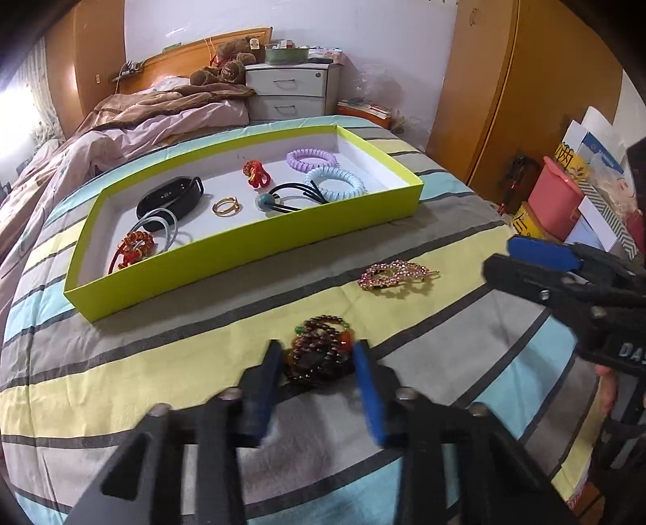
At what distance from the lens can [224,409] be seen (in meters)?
0.068

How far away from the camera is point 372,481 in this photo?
8.6 centimetres

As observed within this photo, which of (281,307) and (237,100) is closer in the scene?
(281,307)

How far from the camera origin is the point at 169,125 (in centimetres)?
62.3

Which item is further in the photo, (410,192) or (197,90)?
(197,90)

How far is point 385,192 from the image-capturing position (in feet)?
0.534

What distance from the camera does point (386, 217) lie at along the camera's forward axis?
7.32 inches

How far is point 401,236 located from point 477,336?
0.095 metres

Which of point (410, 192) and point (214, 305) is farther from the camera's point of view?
point (410, 192)

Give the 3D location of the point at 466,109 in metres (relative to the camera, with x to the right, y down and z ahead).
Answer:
(0.600, -0.715, 0.703)

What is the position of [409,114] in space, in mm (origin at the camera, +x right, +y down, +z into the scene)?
(556, -1049, 1217)

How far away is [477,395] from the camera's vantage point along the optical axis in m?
0.111

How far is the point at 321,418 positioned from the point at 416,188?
0.173 metres

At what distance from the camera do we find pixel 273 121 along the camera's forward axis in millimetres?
1027

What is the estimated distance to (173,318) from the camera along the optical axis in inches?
5.17

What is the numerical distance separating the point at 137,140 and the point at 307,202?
79.0 centimetres

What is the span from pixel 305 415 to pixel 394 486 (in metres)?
0.058

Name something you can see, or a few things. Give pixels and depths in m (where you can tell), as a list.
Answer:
- lime-green tray [250,250]: 0.150 m
- pink-gold jewelled hair clip [393,275]: 0.160 m
- dark beaded bracelet [318,355]
- pink bin [555,201]
- white nightstand [291,93]: 0.896 m
